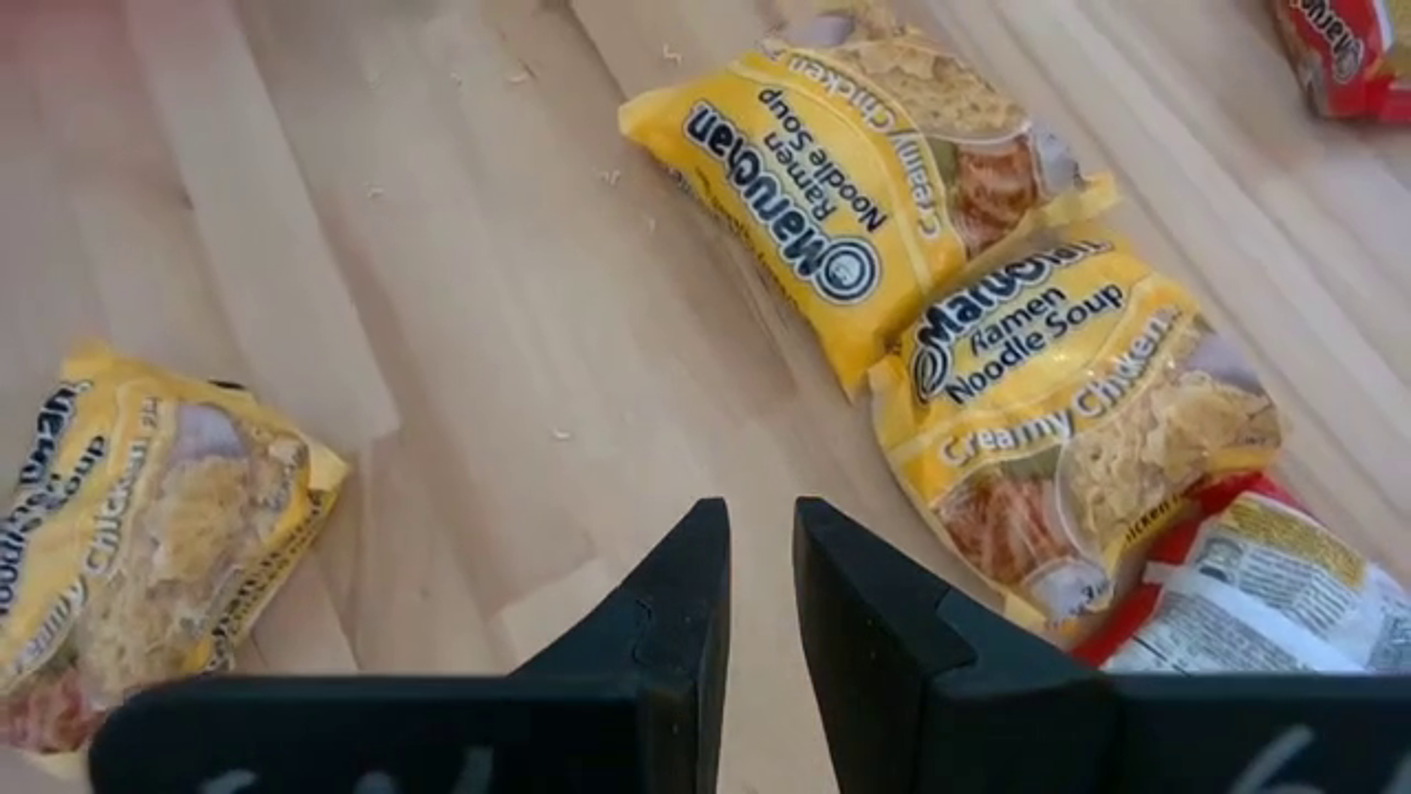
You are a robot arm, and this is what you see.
Ranked by vertical place in the image, with rank 1 nearest the top edge, which of the yellow noodle packet seen at (1070, 400) or the red-and-white packet seen at (1262, 598) has the higher-numbered rank?
the red-and-white packet
Moving the yellow noodle packet seen at (1070, 400) the least distance sideways to touch a side border, which border, right or left, would it touch?
right
If your eyes travel up the frame, which of the red-and-white packet seen at (1262, 598) or the yellow noodle packet seen at (1070, 400) is the final one they meet?
the yellow noodle packet
